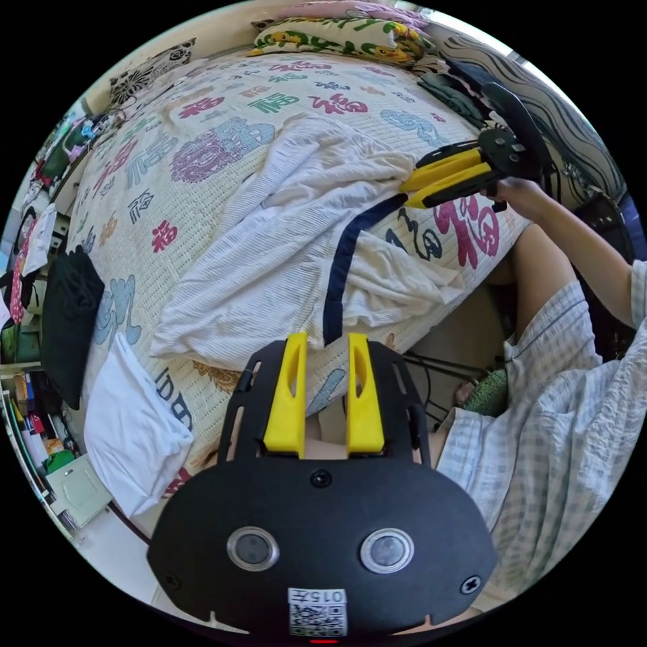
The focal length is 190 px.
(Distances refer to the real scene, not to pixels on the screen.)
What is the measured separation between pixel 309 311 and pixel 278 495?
18.6 cm

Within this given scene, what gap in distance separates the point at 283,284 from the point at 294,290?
1.5 cm

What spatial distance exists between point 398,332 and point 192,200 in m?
0.37

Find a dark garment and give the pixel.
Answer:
(71, 317)

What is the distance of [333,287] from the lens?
0.21 metres

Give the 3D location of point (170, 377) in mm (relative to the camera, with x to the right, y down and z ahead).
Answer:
(-209, 63, 201)

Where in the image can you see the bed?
[203, 135]

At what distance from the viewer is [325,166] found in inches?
8.91

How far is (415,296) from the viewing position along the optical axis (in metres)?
0.23

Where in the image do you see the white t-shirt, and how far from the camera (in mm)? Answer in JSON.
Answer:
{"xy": [283, 249], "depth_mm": 199}

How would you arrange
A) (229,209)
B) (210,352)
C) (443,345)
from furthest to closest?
(443,345), (229,209), (210,352)

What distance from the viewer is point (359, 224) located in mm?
223

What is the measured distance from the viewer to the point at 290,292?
0.22m

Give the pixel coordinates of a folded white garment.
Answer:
(131, 431)

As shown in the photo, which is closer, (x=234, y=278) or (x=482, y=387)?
(x=234, y=278)

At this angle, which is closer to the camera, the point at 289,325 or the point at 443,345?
the point at 289,325

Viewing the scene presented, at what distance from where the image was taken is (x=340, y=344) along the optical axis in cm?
22.7

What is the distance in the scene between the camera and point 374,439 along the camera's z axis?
6.2 cm

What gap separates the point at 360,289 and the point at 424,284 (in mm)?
88

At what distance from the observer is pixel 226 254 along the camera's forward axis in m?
0.19

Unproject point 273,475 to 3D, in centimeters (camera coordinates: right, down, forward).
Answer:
(-1.6, 4.3, 4.6)
